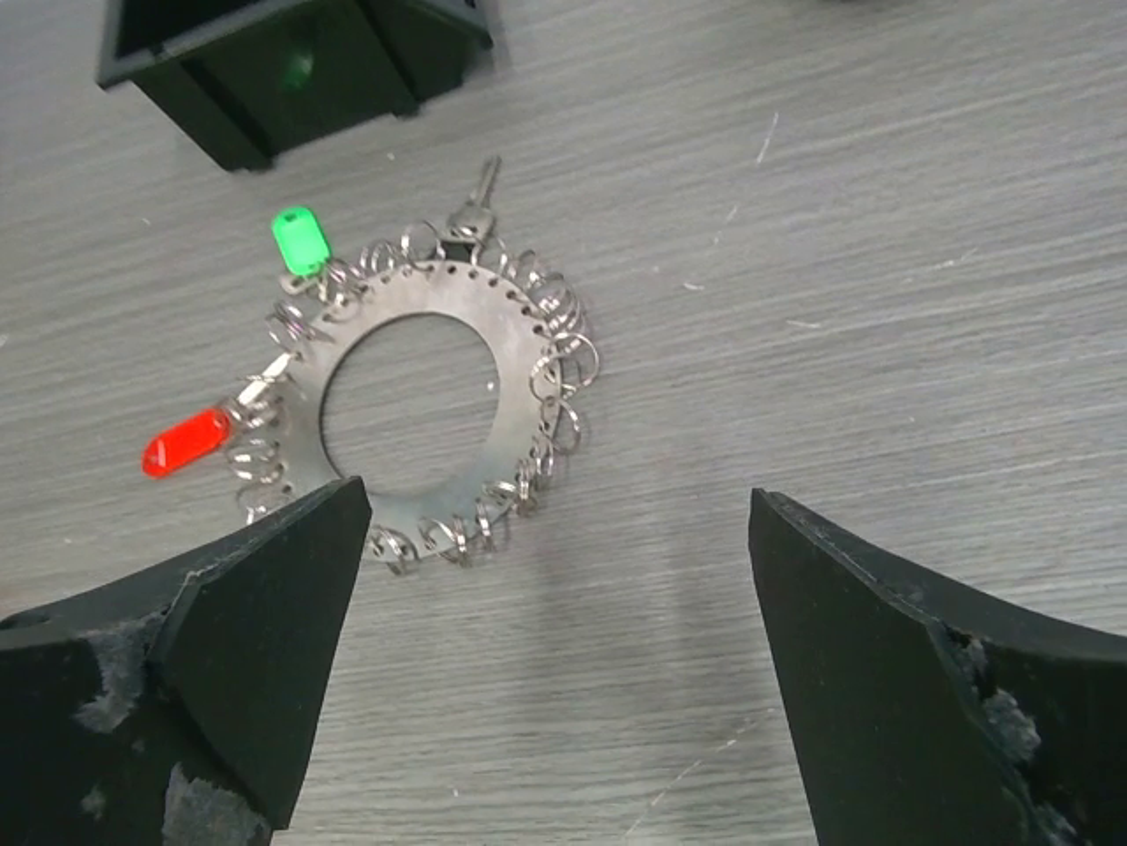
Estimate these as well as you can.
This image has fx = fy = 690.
how wide would u say the green-headed key @ <302, 238> is
Report lengths in millimetres.
24 millimetres, roughly.
depth of the red-headed key @ <185, 443>
Report lengths in millimetres.
About 322 millimetres from the camera.
I want the one farther from the camera, the table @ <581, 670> or the green-headed key @ <302, 238>.
The green-headed key, I'd say.
From this vantage point, how far off is the plain silvery key @ <472, 224>? Report lengths in millimetres.
It's roughly 327 millimetres from the lens.
